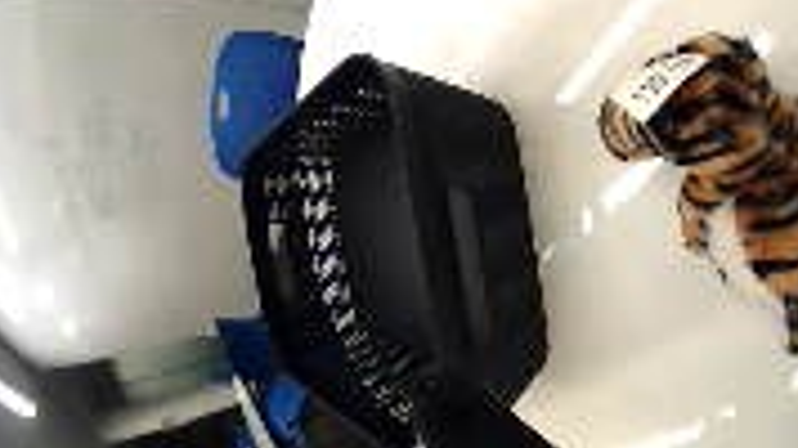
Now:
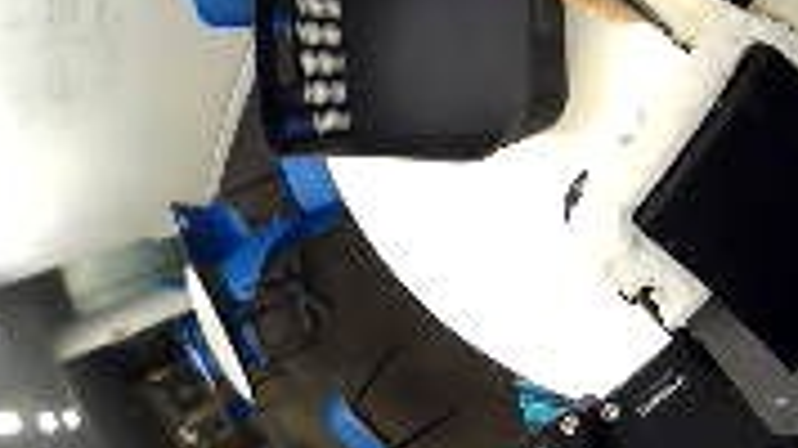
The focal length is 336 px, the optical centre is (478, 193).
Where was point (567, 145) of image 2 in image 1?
[555, 393]
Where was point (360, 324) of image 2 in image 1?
hidden
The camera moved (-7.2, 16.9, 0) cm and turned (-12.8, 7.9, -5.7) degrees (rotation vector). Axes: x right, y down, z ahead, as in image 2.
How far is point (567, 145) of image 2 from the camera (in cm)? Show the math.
Same point in image 1: (555, 393)
Lens distortion: too large to triangulate
Depth: about 32.0 cm
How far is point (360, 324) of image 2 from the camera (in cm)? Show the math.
Same point in image 1: hidden, so can't triangulate
Depth: about 202.5 cm
